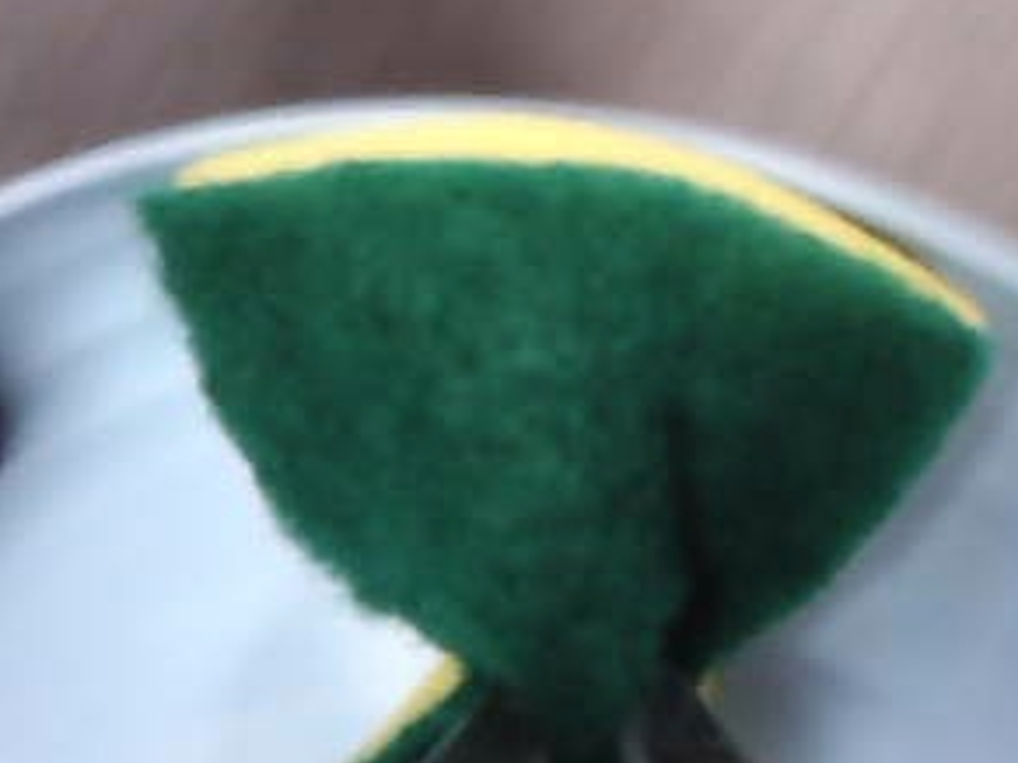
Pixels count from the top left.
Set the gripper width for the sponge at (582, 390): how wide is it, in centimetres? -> 6.1
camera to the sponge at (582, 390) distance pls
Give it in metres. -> 0.123
